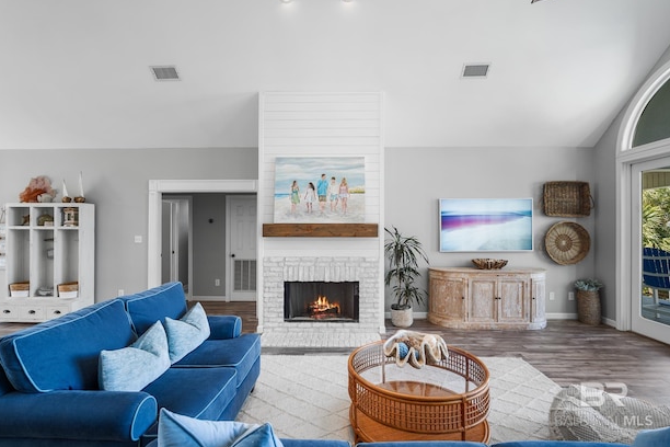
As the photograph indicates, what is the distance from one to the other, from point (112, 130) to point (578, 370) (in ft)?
20.6

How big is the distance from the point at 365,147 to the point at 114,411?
3.45 m

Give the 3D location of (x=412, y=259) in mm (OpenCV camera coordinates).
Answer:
(1121, 513, 4822)

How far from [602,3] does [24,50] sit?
20.1 ft

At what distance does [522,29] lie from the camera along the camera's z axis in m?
3.43

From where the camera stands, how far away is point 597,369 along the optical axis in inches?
122

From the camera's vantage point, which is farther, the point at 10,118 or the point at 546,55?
the point at 10,118

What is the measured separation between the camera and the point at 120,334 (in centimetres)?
205

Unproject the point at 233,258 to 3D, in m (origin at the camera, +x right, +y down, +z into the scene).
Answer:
(-1.85, 0.63, 6.15)

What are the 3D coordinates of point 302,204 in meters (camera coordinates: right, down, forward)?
(-0.39, -0.24, 4.09)

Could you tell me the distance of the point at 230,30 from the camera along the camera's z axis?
3.51 metres

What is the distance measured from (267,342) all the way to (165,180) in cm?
291

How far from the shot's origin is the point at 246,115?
4512mm

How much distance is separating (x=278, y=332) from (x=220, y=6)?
3.62m

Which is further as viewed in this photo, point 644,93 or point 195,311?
point 644,93

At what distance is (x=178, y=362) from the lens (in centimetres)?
227

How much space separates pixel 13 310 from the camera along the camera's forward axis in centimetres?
456

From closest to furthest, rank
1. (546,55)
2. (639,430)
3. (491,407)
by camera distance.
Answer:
(639,430) → (491,407) → (546,55)

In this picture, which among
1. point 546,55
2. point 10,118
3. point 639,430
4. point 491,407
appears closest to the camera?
point 639,430

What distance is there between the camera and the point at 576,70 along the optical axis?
3871mm

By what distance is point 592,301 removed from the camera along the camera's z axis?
14.9ft

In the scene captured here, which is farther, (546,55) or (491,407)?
(546,55)

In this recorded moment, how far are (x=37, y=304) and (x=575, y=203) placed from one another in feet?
25.1
